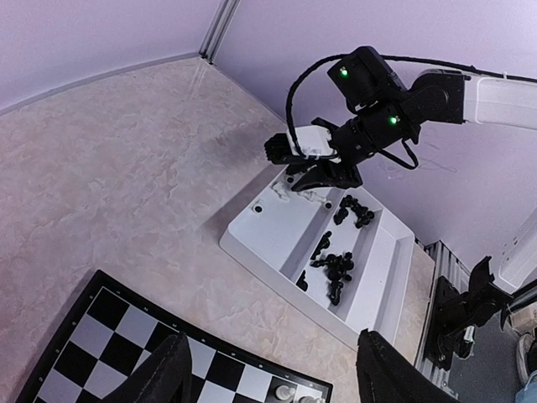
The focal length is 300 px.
Query: What's the spacing between the jaw tips and the white pawn near (284, 392)?
Result: about 21.9 centimeters
Query: Operator question: is the board near (112, 327) on the right of the gripper?
Result: no
Query: Tell me the along-axis distance from the gripper's tips to the board near (112, 327).
Result: about 9.4 centimeters
